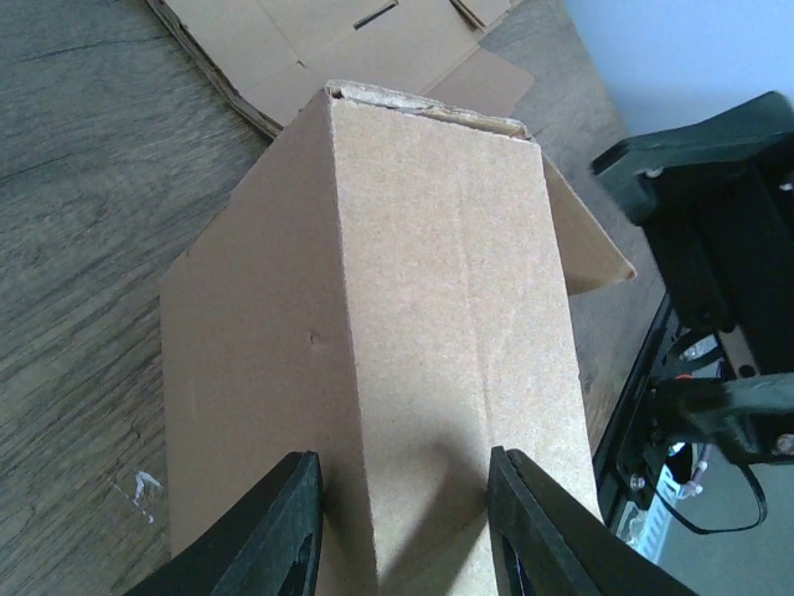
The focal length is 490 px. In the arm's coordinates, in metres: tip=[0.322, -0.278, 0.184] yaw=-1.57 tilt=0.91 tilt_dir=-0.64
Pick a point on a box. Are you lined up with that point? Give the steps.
Box: at (266, 52)
Going straight down, the gripper lands at: (405, 479)
Offset right in the picture: about 0.021 m (as if seen from straight overhead; perspective puts the point's pixel left of the landing spot)
Offset up in the picture: about 0.226 m
Picture right, in the arm's axes = (cos(yaw), sin(yaw)) = (cos(-1.57), sin(-1.57)) = (0.001, -1.000)
Picture up, in the arm's axes = (-sin(yaw), cos(yaw)) = (1.000, 0.001)
Move = offset right * picture right + offset up * picture up = 0.021 * (0.001, -1.000) + 0.226 * (1.000, 0.001) = (0.226, -0.021) m
Goal = tip + move = (0.322, -0.278) + (0.226, -0.021) = (0.548, -0.299) m
Distance to move = sqrt(0.226^2 + (-0.021)^2) = 0.227 m
Lined up (within 0.02 m)? 0.227 >= 0.02, so no
